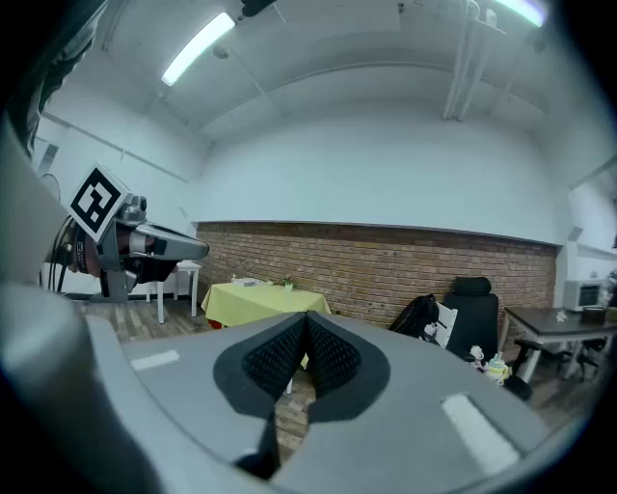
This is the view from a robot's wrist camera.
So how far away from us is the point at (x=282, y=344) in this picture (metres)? around 0.08 meters
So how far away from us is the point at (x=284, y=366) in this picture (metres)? around 0.08 meters
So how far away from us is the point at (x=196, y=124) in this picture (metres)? around 1.86 meters
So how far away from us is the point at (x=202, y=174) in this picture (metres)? around 2.29 meters
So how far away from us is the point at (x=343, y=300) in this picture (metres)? around 1.27 meters
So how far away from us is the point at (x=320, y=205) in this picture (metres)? around 1.35 meters
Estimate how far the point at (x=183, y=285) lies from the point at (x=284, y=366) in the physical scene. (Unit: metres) around 3.06 meters
